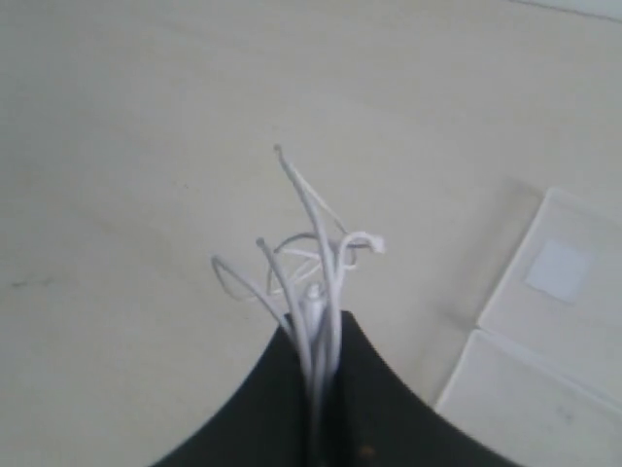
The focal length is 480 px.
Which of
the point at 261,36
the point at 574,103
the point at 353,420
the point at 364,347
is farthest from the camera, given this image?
the point at 261,36

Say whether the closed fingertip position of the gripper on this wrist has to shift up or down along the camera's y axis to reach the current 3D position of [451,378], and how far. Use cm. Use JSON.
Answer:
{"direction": "down", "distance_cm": 5.6}

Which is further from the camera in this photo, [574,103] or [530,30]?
[530,30]

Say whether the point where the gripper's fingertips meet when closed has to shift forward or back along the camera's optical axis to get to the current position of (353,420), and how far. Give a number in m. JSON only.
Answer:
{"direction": "back", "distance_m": 0.048}

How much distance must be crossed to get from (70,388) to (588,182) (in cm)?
35.7

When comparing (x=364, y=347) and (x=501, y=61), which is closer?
(x=364, y=347)

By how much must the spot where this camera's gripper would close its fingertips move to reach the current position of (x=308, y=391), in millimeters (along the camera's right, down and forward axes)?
(-2, -2, -34)

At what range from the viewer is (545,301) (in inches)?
10.43

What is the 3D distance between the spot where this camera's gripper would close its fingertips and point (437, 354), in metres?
0.172

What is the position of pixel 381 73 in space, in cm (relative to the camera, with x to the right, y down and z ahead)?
(5.3, -10.5, 35.7)

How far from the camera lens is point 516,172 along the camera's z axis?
0.299 m

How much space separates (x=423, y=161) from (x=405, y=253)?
0.215 feet

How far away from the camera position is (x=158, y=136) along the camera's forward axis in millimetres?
392

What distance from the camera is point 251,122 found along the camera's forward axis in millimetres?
372

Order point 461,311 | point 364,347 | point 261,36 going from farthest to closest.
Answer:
point 261,36 > point 461,311 > point 364,347

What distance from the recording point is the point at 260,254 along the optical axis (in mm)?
326

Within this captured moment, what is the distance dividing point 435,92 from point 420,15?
0.074 m

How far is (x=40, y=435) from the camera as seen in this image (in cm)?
32.4

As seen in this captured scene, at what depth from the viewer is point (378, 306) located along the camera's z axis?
29.1 centimetres

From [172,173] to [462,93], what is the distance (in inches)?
8.73

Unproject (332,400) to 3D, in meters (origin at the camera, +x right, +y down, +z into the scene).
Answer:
(0.004, 0.033, 0.087)

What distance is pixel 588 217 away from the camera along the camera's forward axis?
276 mm

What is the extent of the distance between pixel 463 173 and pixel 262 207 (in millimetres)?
137

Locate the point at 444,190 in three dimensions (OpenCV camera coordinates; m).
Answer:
(0.087, -0.016, 0.308)

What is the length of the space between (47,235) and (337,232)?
0.778 feet

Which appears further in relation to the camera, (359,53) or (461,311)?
(359,53)

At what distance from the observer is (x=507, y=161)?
0.304m
